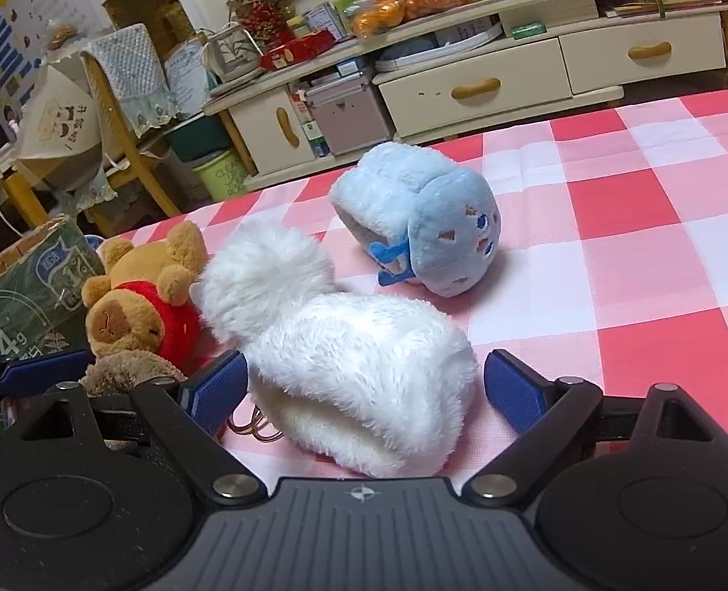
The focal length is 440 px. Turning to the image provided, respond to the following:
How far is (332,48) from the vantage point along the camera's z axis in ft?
3.800

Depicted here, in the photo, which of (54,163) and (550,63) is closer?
(550,63)

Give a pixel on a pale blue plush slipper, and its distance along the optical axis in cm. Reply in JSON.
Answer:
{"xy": [428, 219], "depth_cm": 17.1}

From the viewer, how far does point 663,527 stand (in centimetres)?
4.4

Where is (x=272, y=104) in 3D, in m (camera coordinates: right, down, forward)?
(-0.291, -0.595, 1.282)

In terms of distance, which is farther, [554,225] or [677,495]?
[554,225]

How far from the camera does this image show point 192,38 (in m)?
1.404

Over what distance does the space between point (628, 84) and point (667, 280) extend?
121.6 centimetres

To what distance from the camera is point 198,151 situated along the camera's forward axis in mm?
1521

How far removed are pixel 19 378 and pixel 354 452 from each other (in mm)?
142

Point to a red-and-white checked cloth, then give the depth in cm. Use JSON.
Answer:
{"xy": [689, 243], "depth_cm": 17.5}

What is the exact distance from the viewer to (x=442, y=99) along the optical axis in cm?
113.8

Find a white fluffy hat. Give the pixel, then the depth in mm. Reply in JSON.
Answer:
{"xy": [361, 379], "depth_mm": 113}

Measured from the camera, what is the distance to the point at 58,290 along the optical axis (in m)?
0.202

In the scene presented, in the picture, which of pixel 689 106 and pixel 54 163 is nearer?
pixel 689 106

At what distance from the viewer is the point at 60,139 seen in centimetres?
119.2

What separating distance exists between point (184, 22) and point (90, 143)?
1.999ft

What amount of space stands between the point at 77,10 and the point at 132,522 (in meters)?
2.263

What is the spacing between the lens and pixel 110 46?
3.823 ft

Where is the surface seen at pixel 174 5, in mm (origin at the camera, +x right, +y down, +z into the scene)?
(-757, -1117, 1345)
